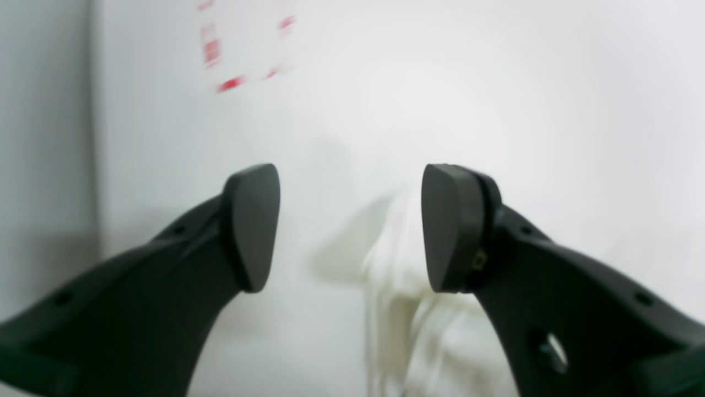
[INFO] distant one of pixel (602,17), pixel (274,339): pixel (274,339)
[INFO] pixel (320,193) z distance from camera: 23 centimetres
[INFO] farther from lens, pixel (543,245) or pixel (638,257): pixel (638,257)
[INFO] 3D dist pixel (274,339) to pixel (485,213): 22 centimetres
[INFO] viewer distance to pixel (287,215): 24 centimetres
